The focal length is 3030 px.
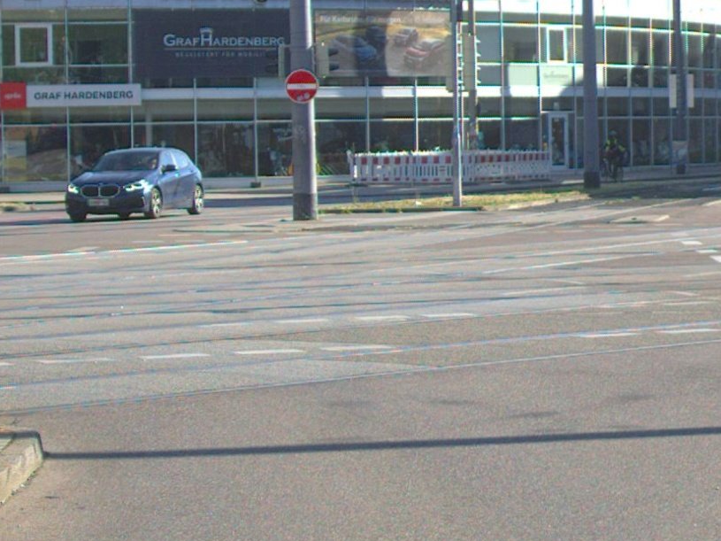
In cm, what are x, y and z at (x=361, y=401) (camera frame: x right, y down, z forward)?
(0, 76, 1789)

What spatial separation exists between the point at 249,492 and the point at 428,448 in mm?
2106

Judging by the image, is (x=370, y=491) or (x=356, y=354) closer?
(x=370, y=491)

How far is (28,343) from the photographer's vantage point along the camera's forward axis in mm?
23045

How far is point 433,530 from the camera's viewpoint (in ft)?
40.6

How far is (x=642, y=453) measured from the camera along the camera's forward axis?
50.2 feet

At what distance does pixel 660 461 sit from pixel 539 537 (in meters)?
2.77

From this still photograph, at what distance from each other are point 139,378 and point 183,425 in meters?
3.11

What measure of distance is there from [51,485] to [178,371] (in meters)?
6.54

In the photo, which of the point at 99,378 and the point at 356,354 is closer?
the point at 99,378

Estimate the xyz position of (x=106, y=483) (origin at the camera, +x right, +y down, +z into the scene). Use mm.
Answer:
(-1144, 952, 13727)

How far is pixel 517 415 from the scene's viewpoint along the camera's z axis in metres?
17.1

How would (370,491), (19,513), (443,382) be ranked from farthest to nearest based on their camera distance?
(443,382) → (370,491) → (19,513)

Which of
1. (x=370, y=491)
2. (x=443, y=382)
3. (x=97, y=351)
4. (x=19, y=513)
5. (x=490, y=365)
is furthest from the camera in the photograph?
(x=97, y=351)

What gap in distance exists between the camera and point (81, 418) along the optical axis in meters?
16.8

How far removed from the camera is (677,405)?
17.8m

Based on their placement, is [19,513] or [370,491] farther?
[370,491]

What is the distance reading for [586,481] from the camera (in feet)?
46.1

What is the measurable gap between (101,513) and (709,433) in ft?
15.2

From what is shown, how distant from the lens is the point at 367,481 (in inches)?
552

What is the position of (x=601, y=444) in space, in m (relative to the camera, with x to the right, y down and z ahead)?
(1.25, 0.89, 15.71)

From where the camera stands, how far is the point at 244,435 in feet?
52.5

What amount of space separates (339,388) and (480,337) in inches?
180
